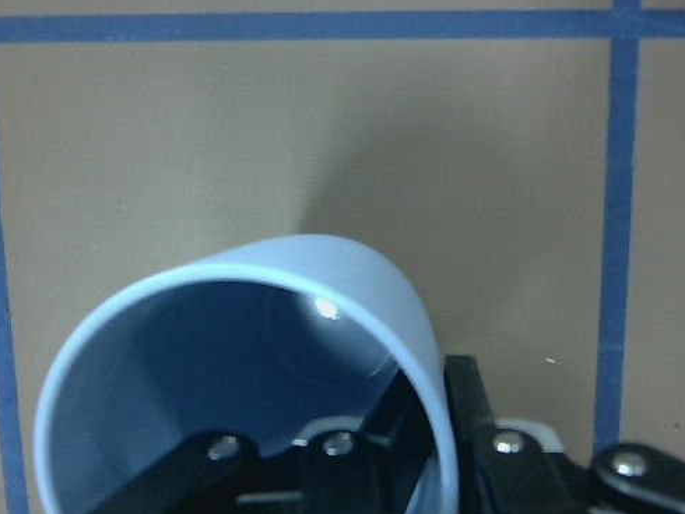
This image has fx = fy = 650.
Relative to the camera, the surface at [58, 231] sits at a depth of 10 inches.
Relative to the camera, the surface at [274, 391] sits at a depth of 8 inches.
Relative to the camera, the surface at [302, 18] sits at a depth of 9 inches.
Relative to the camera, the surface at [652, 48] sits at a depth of 9 inches.
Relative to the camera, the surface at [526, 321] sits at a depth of 9 inches.
